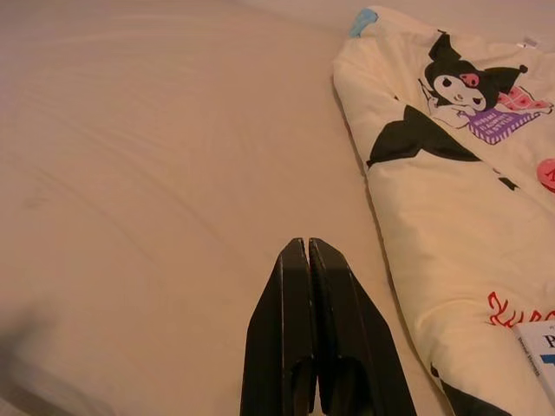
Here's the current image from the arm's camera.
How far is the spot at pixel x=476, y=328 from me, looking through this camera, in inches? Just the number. 14.2
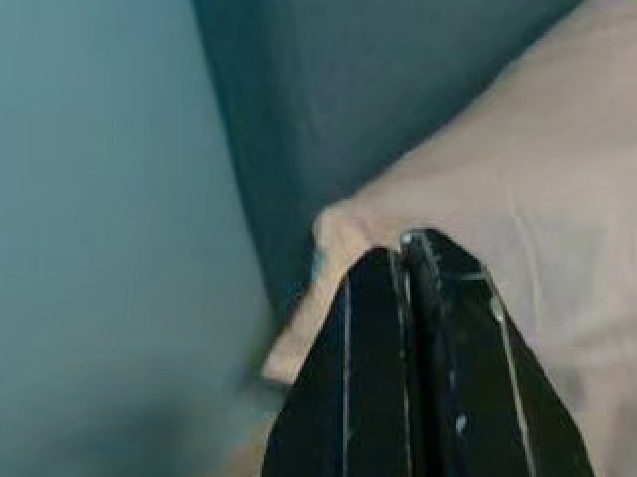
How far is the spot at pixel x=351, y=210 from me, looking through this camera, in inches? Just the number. 19.4
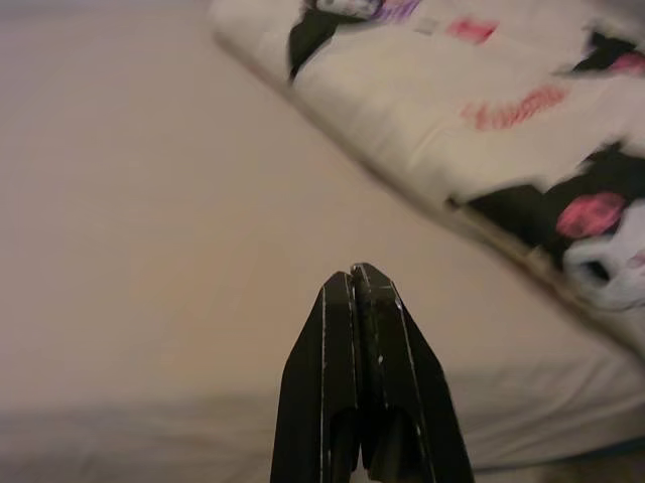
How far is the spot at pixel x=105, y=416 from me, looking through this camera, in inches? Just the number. 12.6
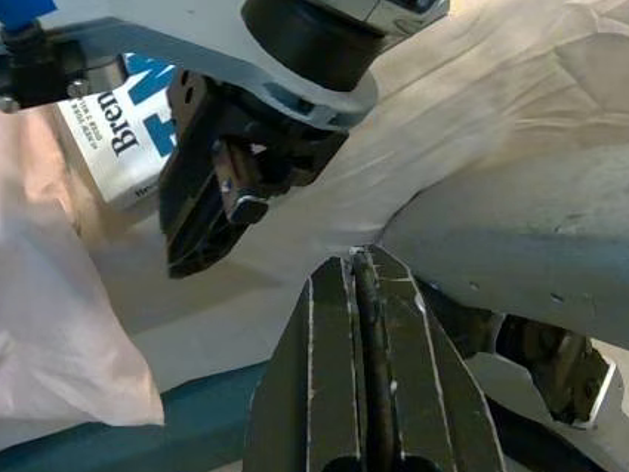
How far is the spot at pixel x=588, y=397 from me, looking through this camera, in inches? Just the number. 18.1
